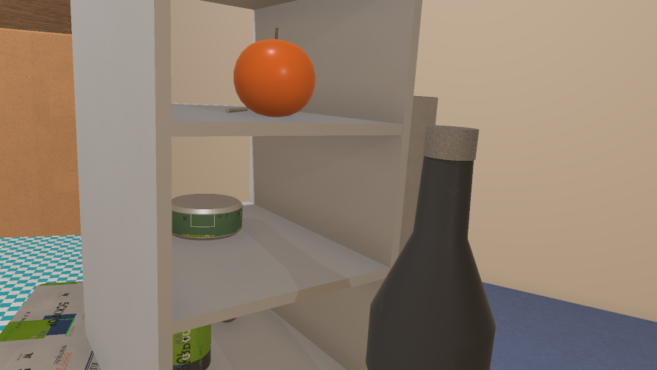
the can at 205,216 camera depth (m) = 0.49
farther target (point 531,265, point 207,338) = point 531,265
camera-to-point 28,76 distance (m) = 1.22
